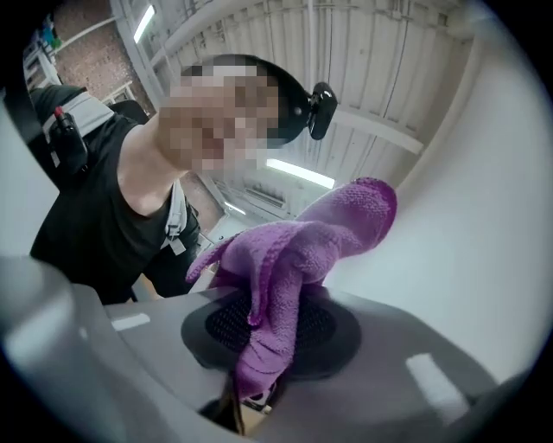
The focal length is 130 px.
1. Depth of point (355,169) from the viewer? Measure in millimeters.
1737 millimeters
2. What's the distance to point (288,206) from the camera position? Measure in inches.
147.4 inches
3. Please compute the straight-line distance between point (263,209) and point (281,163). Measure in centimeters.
270.6 centimeters
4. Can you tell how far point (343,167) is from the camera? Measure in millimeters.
1840 millimeters
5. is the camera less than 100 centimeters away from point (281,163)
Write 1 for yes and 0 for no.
0
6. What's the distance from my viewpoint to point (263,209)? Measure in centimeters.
438.0 centimeters
